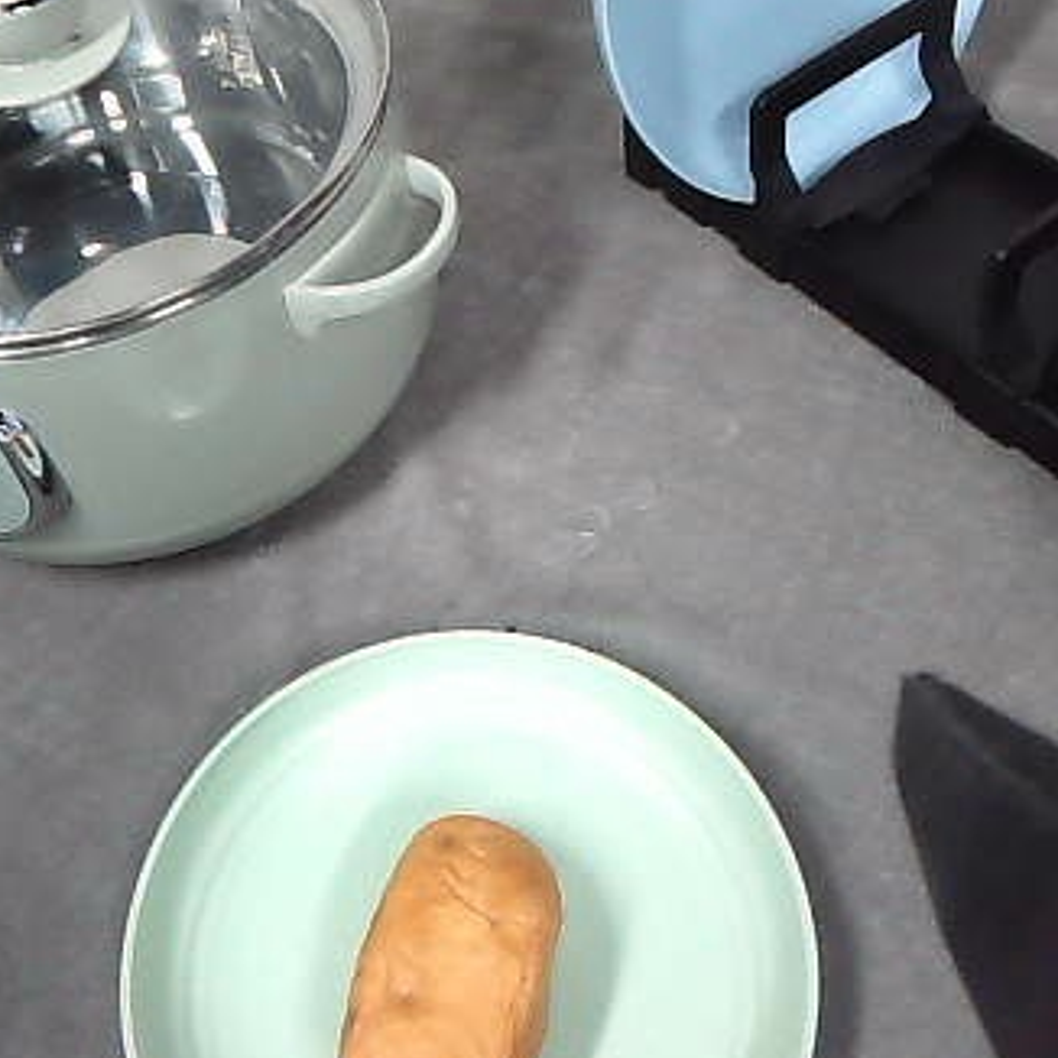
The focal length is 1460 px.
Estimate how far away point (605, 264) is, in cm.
62.4
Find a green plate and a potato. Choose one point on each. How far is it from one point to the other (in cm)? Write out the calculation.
Green plate: at (683, 981), depth ≈ 42.8 cm
Potato: at (452, 965), depth ≈ 39.2 cm
Difference across the image ≈ 7.1 cm
Depth difference = 42.8 - 39.2 = 3.6 cm
Total distance = √(difference across the image² + depth difference²) = √(7.1² + 3.6²) = 8.0 cm
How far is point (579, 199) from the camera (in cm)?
65.1
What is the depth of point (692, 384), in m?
0.575
